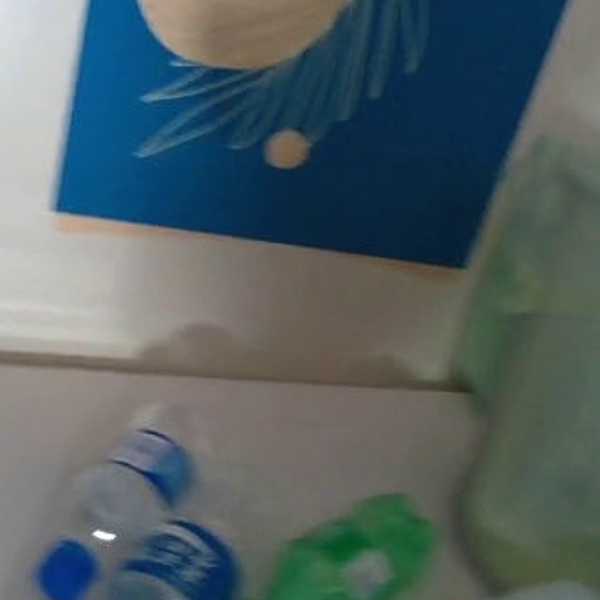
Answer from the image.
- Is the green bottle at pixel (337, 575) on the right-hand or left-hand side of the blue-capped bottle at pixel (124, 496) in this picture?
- Right
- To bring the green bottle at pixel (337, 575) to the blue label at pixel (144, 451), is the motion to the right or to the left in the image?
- Left
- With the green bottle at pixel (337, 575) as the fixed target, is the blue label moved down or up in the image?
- Down
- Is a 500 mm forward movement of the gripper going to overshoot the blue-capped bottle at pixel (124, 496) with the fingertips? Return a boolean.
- True
